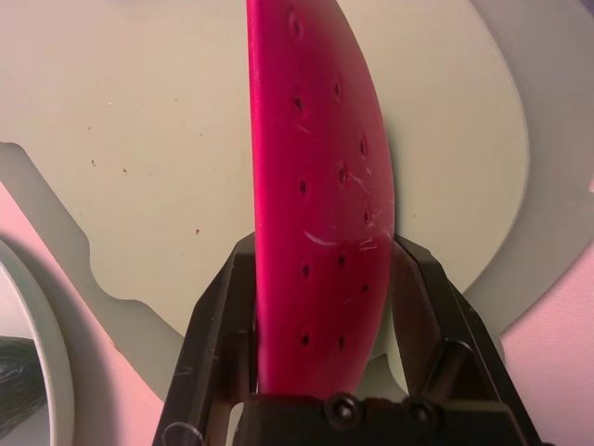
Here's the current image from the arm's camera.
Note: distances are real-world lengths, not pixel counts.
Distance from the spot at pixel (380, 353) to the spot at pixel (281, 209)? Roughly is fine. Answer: 9 cm
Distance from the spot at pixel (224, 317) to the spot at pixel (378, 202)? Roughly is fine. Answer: 5 cm
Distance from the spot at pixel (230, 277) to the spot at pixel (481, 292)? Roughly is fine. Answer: 9 cm
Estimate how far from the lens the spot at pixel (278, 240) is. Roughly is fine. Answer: 7 cm
